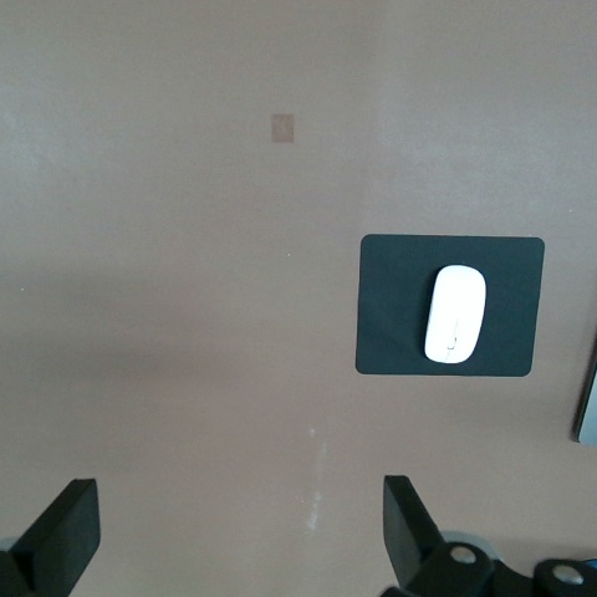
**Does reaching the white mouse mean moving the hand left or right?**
The white mouse? right.

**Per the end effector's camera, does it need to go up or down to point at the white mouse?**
I'd say up.

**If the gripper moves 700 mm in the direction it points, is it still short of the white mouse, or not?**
No

